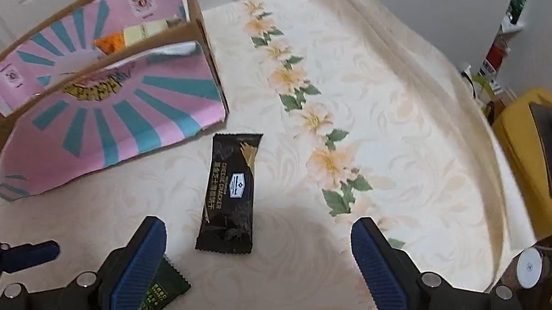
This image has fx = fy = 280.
I'm wondering how far the dark packet at 226,227 is from the green packet at 167,284.
[A] 60 mm [B] 39 mm
A
To grasp the dark packet at 226,227, what opening width is needed?
[A] 17 mm [B] 34 mm
B
